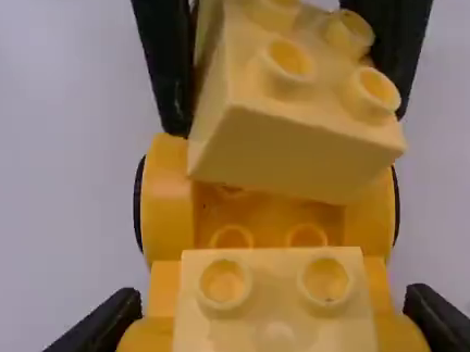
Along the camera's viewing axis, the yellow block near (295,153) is 7 centimetres out.
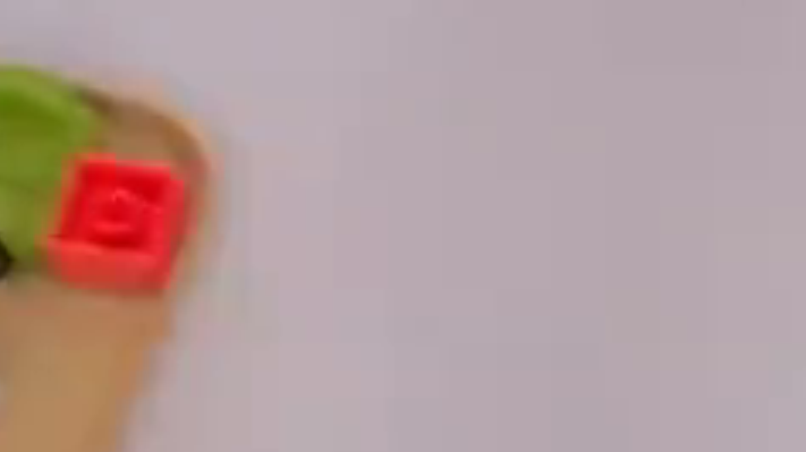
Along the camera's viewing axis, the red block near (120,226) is 37 centimetres out.
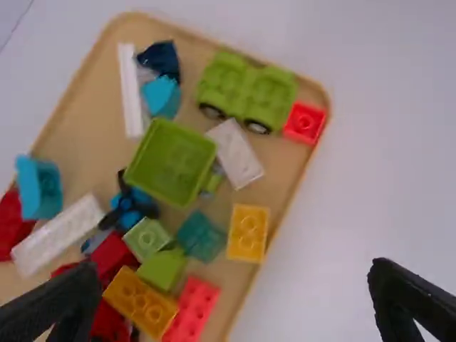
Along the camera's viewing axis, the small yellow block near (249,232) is 25 centimetres out.
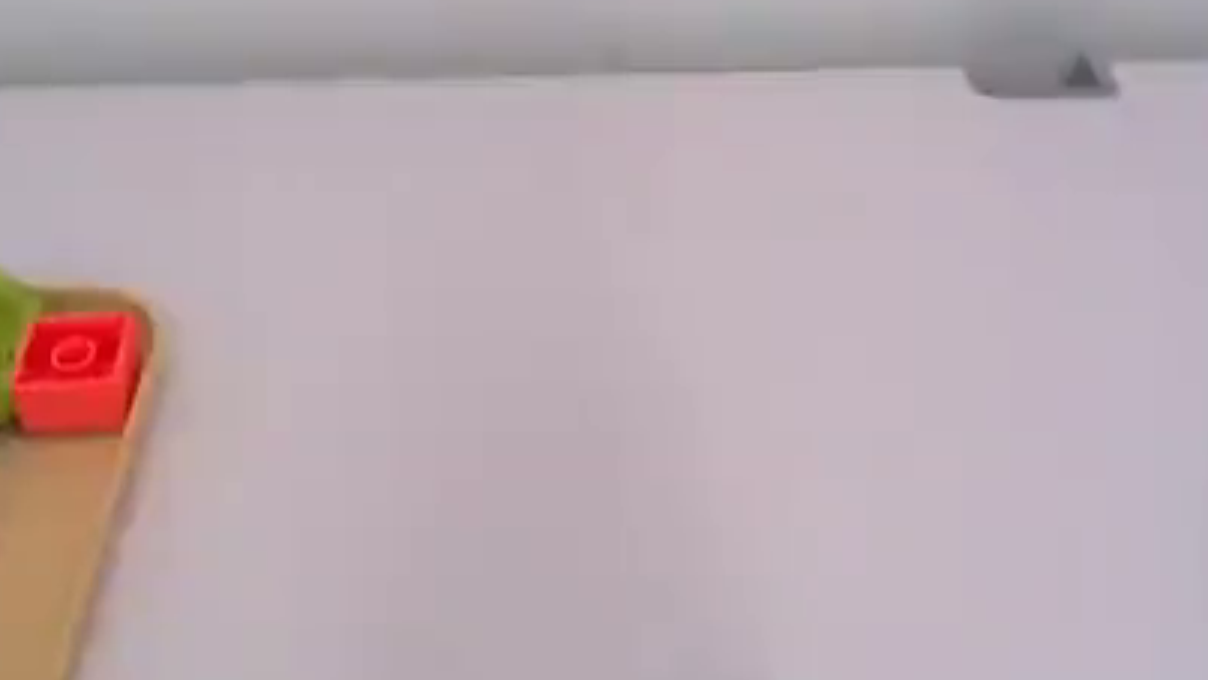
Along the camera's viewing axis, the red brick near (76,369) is 35 centimetres out.
